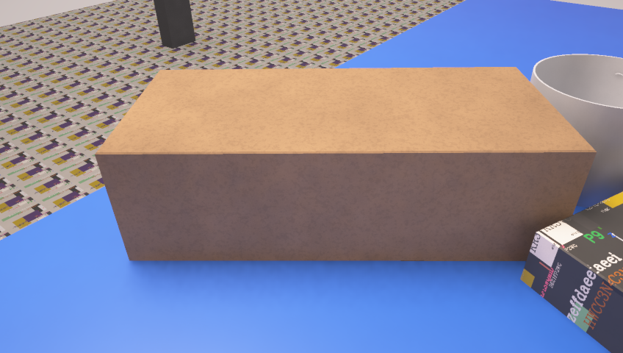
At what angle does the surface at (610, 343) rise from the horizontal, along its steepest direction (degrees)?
90
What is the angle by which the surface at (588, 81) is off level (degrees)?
86
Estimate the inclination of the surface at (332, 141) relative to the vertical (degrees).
90
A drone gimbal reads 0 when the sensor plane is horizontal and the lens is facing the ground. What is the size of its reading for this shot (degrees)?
56
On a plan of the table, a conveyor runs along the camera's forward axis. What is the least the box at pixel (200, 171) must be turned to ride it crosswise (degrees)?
1
